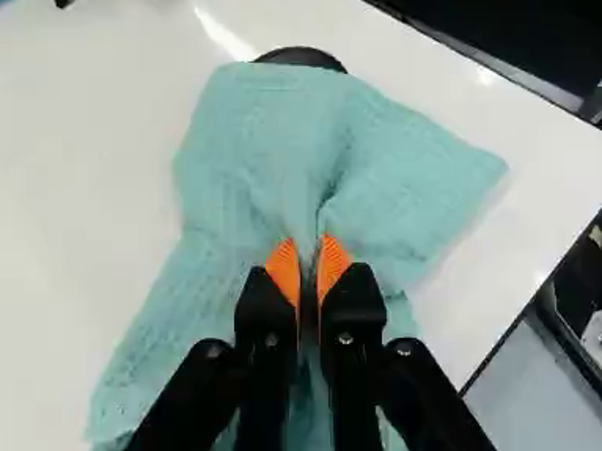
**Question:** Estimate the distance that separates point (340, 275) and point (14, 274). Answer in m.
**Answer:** Around 0.224 m.

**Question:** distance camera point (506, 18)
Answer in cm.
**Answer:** Around 25.8 cm.

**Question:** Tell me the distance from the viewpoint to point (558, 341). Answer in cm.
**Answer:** Around 85.0 cm.

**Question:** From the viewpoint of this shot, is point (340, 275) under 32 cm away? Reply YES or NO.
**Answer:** YES.

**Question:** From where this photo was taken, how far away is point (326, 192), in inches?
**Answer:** Around 8.4 in.

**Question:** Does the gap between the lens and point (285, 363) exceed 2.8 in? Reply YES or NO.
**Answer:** YES.

